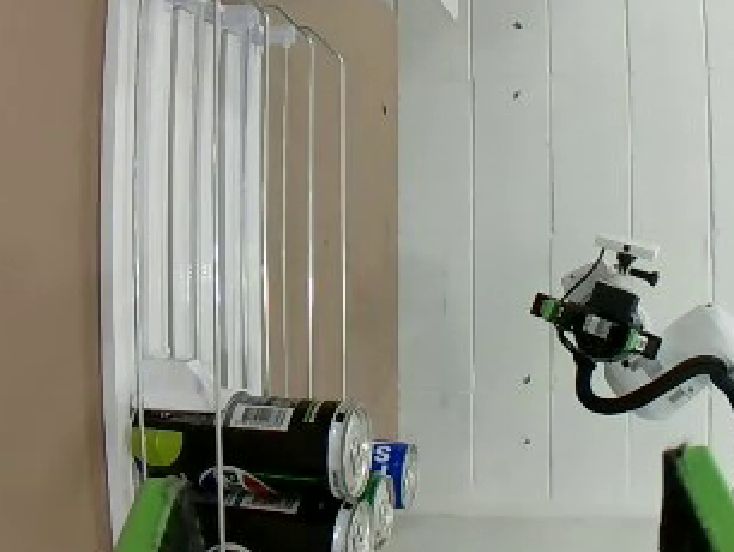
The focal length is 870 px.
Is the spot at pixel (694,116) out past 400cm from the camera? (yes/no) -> No.
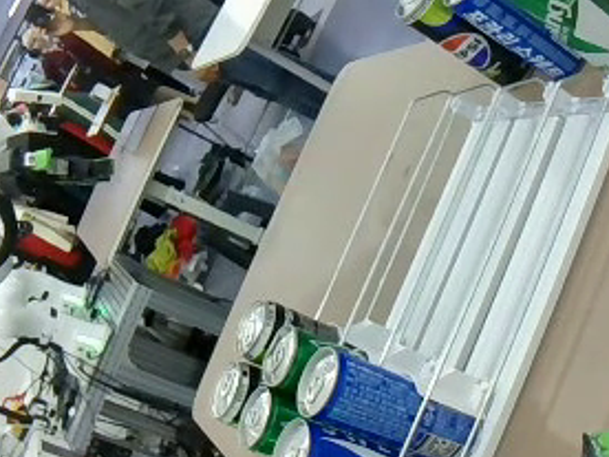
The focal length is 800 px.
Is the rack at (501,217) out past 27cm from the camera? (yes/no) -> Yes.
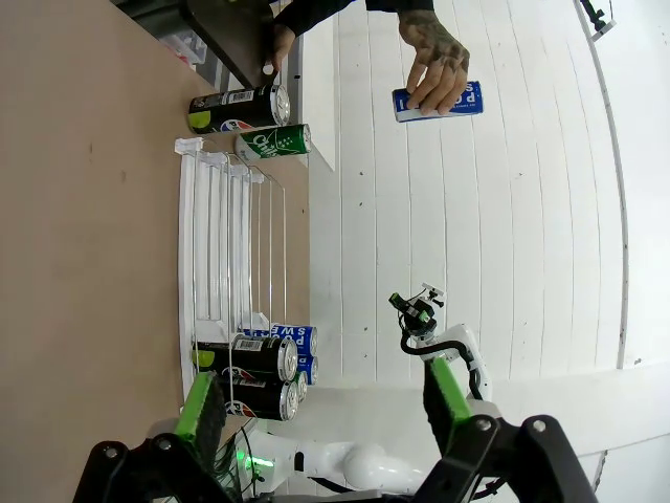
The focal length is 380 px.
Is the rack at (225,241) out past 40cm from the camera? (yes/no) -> Yes.
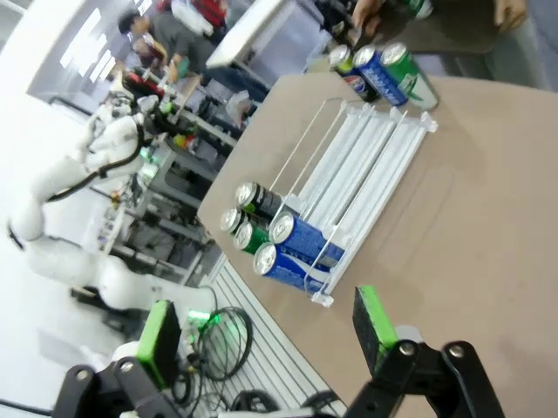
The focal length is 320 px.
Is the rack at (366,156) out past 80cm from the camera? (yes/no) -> No.
